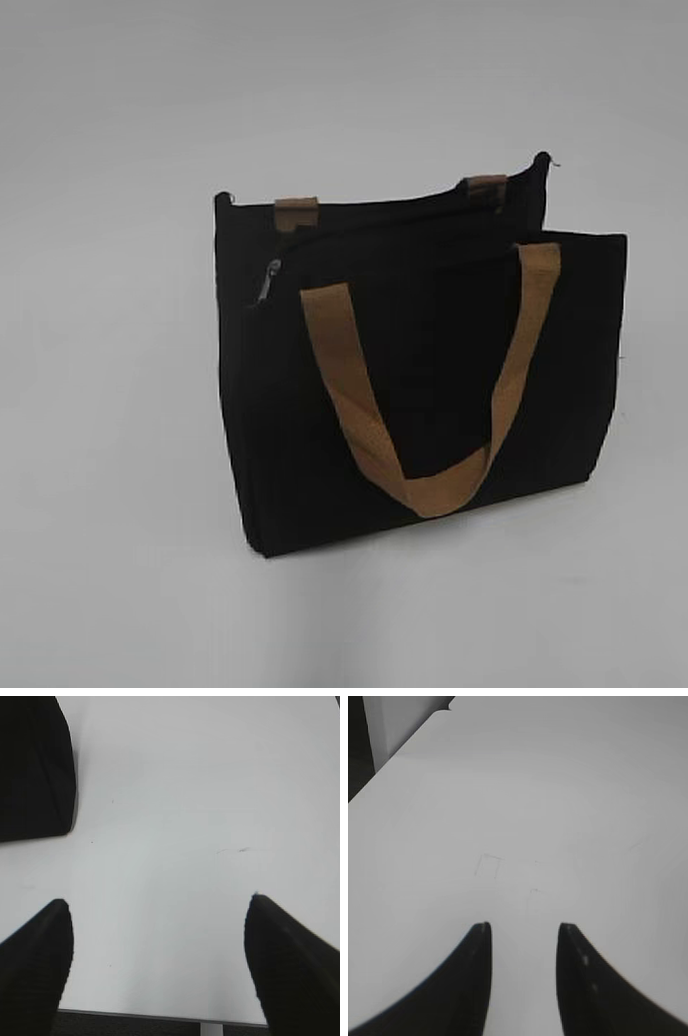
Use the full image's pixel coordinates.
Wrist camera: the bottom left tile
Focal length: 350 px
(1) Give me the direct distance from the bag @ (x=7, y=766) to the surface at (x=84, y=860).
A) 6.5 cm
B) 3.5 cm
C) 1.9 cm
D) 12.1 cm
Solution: D) 12.1 cm
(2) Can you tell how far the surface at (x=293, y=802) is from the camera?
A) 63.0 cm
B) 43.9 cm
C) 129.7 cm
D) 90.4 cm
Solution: B) 43.9 cm
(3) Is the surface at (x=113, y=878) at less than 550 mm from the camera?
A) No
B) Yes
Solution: B) Yes
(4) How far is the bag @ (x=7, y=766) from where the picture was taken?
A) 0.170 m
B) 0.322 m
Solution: B) 0.322 m
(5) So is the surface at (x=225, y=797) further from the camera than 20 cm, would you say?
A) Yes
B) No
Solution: A) Yes
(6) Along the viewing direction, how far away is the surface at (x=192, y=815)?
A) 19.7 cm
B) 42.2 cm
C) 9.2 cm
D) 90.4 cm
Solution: B) 42.2 cm
